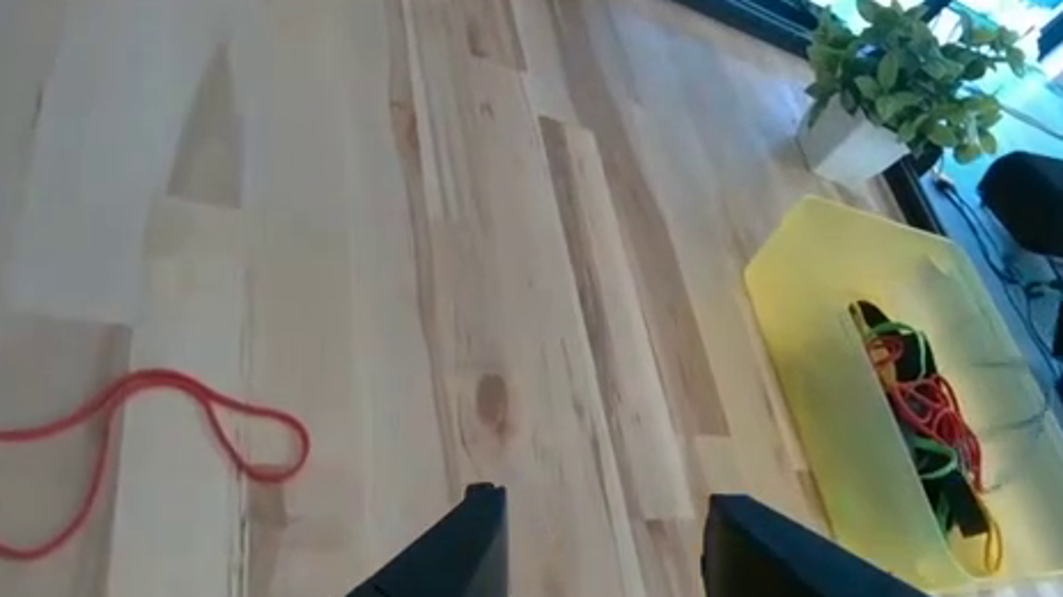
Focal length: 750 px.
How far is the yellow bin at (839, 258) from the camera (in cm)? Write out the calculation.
Actual size ~ 27.4 cm
Edge pixels: (804, 201), (999, 581)
Size in pixels = sqrt((999 - 804)**2 + (581 - 201)**2) = 427 px
Depth = focal length * actual size / size in pixels = 750 * 27.4 / 427 = 48.1 cm
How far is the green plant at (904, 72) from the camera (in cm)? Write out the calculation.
Actual size ~ 15.4 cm
Edge pixels: (810, 44), (997, 101)
Size in pixels = sqrt((997 - 810)**2 + (101 - 44)**2) = 195 px
Depth = focal length * actual size / size in pixels = 750 * 15.4 / 195 = 59.2 cm
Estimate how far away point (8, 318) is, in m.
0.265
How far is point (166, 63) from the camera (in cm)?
35.4
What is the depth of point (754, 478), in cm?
42.1
